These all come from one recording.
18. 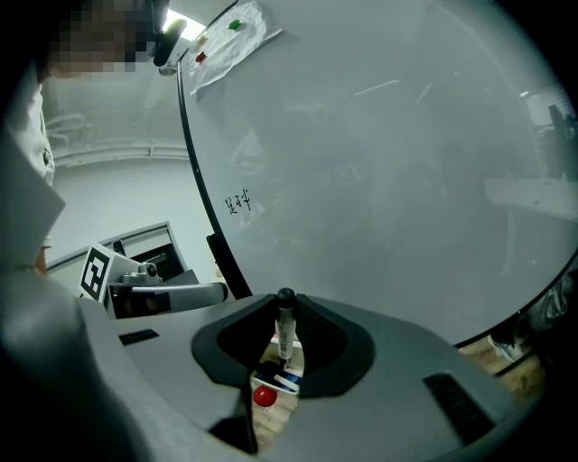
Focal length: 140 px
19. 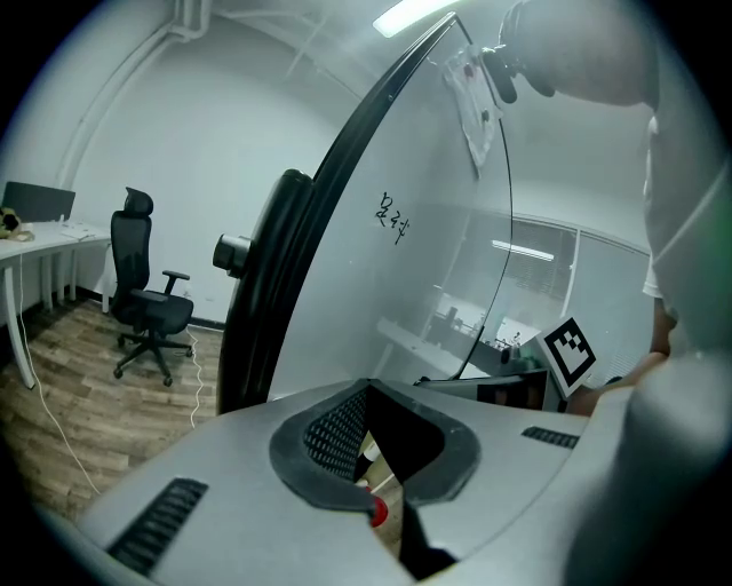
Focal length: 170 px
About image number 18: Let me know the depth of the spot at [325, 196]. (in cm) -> 13.5 centimetres
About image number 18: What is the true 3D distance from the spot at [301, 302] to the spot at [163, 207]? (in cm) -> 244.1 centimetres
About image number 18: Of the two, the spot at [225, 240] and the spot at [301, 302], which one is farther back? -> the spot at [225, 240]
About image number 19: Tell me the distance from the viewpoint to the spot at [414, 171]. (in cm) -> 15.0 centimetres
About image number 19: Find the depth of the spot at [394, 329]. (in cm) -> 22.1 centimetres
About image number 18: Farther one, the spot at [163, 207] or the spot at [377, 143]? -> the spot at [163, 207]
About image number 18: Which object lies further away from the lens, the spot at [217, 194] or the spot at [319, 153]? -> the spot at [217, 194]
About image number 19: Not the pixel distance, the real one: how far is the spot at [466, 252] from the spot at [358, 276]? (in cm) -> 28.1 centimetres
